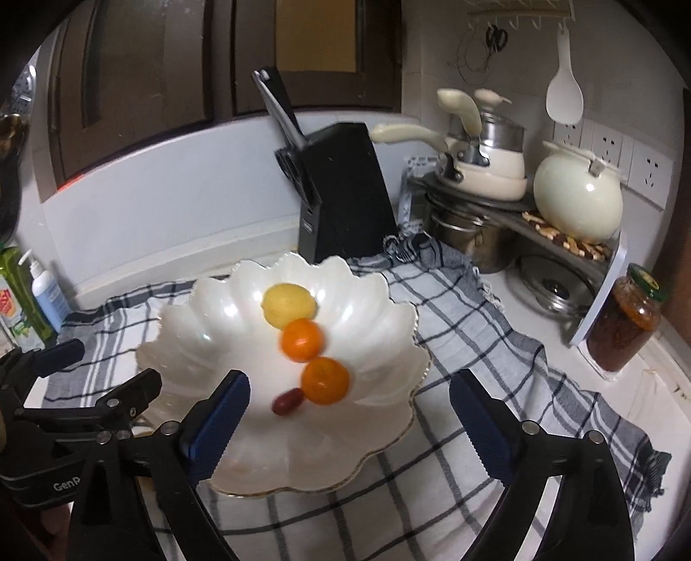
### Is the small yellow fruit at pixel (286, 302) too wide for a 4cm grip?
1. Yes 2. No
1

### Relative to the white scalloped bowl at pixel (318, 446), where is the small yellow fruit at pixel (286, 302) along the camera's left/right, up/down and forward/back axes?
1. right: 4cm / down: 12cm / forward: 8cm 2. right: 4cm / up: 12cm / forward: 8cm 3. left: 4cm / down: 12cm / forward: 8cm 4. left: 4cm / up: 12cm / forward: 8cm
4

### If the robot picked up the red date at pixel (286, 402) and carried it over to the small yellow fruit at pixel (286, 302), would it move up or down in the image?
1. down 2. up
2

